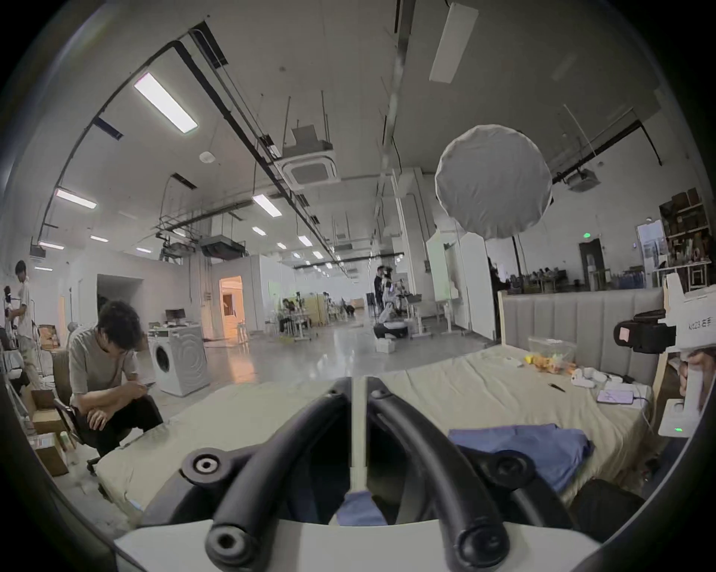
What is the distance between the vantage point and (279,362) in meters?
3.55

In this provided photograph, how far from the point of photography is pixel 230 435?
0.61 meters

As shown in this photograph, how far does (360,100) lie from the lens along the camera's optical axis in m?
3.53

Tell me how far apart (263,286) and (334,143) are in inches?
203.23

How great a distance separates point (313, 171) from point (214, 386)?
375.4 centimetres

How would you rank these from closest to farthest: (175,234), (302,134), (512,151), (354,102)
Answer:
(512,151), (354,102), (302,134), (175,234)

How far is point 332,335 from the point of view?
5.84 metres

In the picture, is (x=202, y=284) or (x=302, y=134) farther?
(x=202, y=284)

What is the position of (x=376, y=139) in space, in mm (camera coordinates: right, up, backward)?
(484, 4072, -4939)

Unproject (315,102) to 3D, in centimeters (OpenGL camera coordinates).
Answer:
(-93.7, 403.6, -344.1)

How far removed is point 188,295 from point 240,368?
513.4 centimetres

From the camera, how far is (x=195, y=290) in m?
6.17

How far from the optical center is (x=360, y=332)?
5683 mm

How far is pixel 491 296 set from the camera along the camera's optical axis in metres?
2.70

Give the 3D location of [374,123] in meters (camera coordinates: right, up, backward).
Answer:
(0.396, 4.123, -4.330)

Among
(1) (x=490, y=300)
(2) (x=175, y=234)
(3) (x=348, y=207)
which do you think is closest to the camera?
(1) (x=490, y=300)

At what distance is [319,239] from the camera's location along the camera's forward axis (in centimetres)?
795.9

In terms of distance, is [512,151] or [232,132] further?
[232,132]

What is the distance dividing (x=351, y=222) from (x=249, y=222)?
13.545 feet

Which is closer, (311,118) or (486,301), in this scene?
(486,301)

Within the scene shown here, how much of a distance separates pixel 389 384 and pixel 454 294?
11.023ft

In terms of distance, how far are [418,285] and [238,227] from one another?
22.442 feet

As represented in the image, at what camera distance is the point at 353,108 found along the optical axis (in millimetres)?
3771
